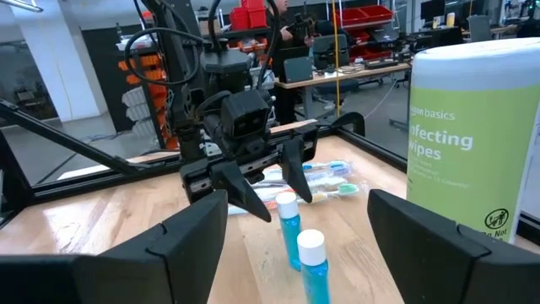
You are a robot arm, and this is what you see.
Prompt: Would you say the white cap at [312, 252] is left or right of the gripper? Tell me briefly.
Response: Hmm, right.

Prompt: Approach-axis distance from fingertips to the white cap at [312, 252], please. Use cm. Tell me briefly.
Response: 8.3 cm forward.

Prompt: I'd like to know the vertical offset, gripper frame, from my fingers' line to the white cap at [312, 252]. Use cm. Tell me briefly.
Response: Shift 9.6 cm down to line up.

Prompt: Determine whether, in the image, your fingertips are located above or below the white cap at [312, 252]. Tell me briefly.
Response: The fingertips appear above the white cap at [312, 252] in the image.

